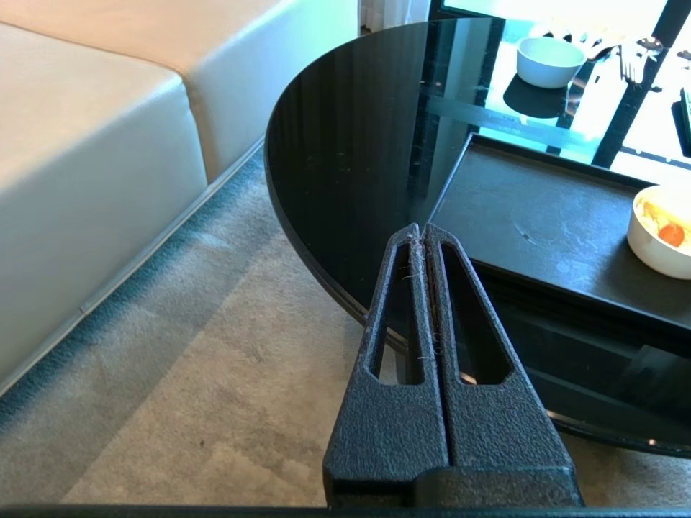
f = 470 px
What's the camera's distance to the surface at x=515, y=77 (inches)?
32.8 inches
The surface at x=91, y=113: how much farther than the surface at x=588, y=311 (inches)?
11.4 inches
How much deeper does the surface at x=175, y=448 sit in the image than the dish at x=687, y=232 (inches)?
11.9 inches
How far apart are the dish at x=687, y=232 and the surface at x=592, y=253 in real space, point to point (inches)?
4.6 inches
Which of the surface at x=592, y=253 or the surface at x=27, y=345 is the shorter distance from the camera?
The surface at x=592, y=253
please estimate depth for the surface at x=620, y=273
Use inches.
19.3 inches
